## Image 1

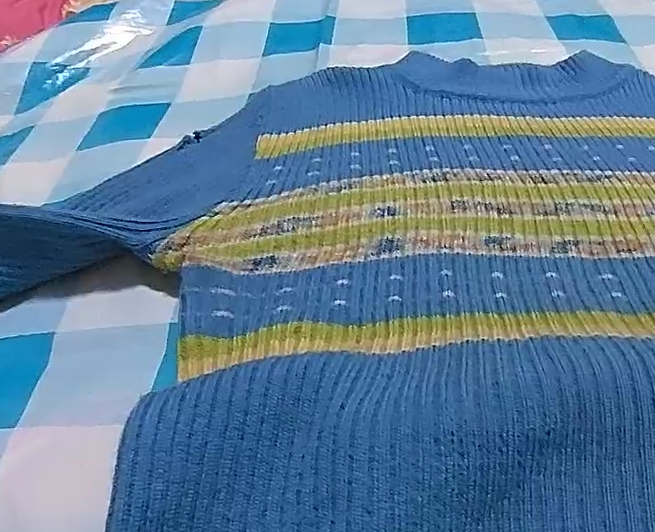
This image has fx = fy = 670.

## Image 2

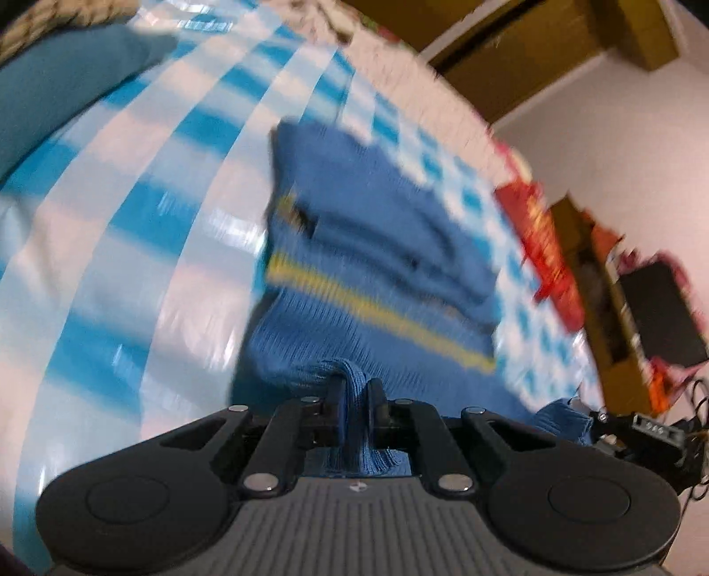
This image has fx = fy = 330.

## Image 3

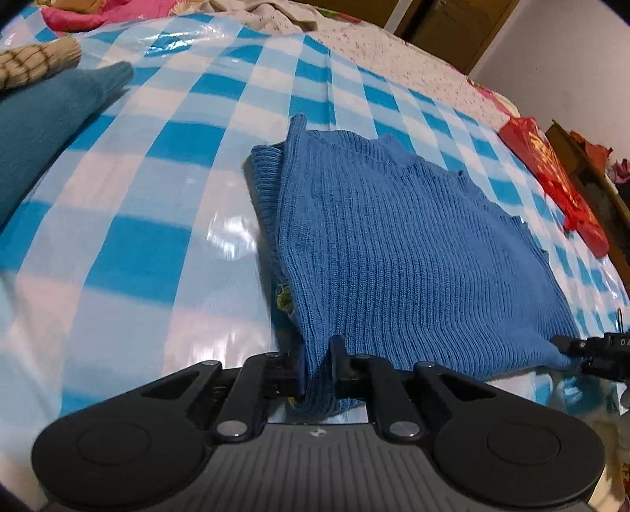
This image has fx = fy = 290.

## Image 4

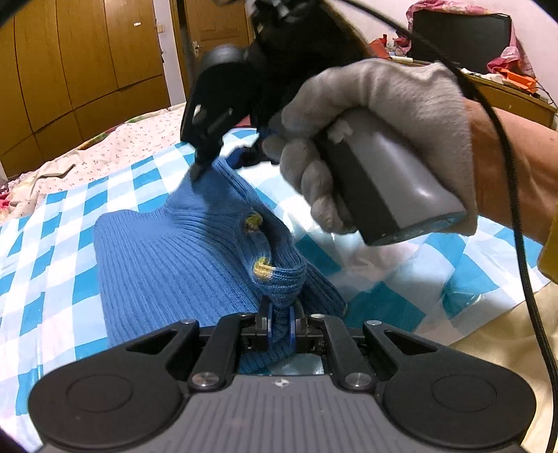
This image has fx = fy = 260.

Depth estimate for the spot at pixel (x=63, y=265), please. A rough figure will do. Approximately 0.27 meters
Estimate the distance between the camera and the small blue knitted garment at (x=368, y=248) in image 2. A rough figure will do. Approximately 0.31 meters
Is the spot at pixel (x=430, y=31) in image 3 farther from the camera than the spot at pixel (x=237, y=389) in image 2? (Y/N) Y
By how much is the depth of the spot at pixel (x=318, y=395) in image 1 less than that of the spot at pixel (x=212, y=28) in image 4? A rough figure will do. 1.75 meters
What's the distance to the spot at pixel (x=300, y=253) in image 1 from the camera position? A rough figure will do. Approximately 0.30 meters
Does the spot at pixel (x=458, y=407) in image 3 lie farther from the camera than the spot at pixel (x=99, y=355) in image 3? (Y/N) N
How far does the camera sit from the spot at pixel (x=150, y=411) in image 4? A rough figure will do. Approximately 0.04 meters
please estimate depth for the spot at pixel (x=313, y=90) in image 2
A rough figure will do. Approximately 0.40 meters
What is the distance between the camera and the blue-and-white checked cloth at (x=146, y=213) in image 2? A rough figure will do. Approximately 0.19 meters
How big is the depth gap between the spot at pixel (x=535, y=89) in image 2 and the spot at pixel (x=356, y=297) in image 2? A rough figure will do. Approximately 1.97 meters
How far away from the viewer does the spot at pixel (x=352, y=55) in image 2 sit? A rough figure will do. Approximately 0.50 meters
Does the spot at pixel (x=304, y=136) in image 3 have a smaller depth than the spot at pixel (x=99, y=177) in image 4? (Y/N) Y
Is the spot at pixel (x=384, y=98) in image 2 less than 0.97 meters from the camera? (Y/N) Y
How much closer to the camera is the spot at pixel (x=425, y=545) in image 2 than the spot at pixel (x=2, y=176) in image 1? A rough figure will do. 0.38 meters
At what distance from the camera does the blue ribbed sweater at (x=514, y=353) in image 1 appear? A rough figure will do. Approximately 0.21 meters
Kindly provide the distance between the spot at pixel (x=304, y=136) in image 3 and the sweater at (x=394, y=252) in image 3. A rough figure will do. Approximately 0.12 meters
